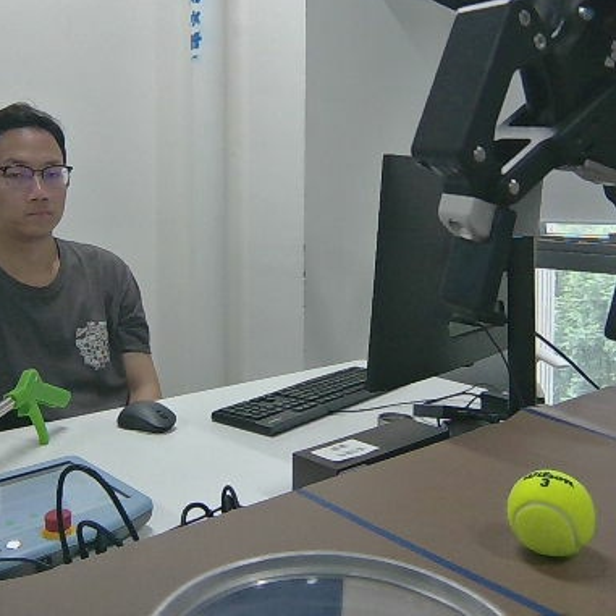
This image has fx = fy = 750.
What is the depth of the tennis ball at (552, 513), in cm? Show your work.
Actual span: about 6.6 cm
Edges: (552, 469), (552, 555)
Span in the image = 555 - 469 = 86 px
Distance from the camera = focal length * actual span / span in the image = 750 * 6.6 / 86 = 57.6 cm
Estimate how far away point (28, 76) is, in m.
2.45
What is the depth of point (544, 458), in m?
0.84
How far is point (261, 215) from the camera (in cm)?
251.2
